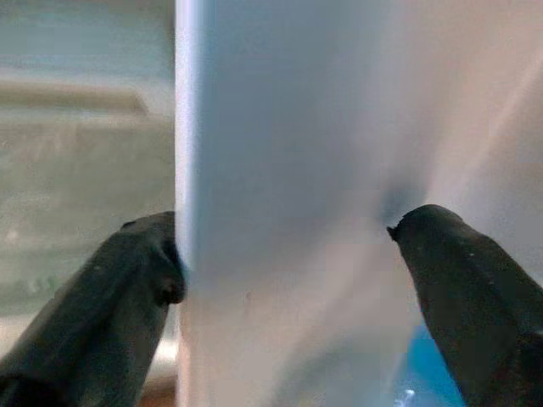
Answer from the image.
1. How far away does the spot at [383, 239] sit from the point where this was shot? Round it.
Around 10 cm.
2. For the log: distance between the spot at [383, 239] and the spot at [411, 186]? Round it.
Around 2 cm.
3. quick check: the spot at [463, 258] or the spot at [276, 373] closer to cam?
The spot at [463, 258].
